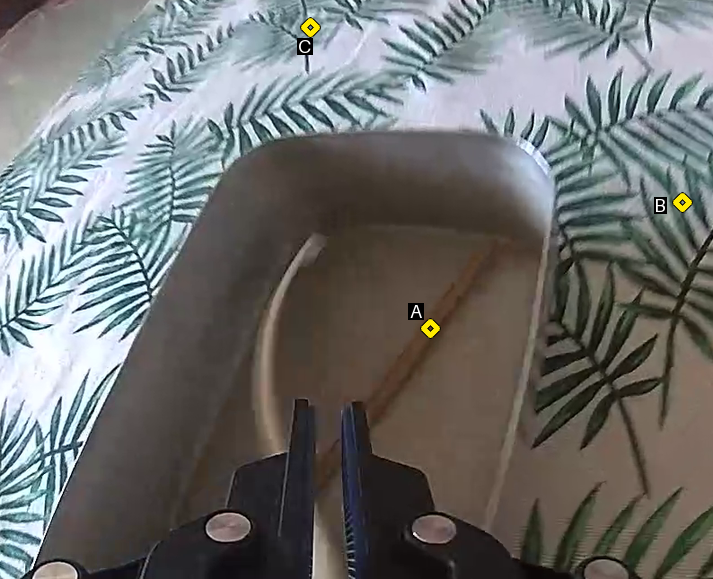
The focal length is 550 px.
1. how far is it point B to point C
About 28.1 cm.
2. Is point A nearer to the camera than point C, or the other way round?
Point A.
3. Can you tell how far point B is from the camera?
About 19.8 cm.
